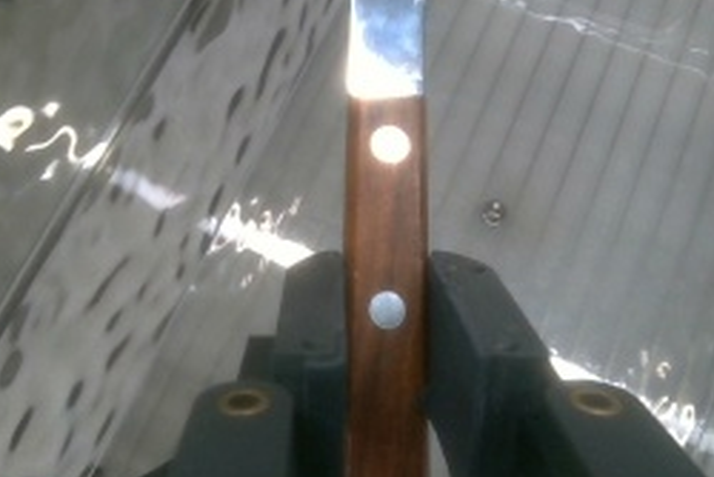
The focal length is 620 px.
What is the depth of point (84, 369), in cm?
14.4
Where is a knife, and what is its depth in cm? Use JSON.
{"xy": [384, 187], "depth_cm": 8.8}
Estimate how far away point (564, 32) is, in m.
0.206
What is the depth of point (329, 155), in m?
0.197
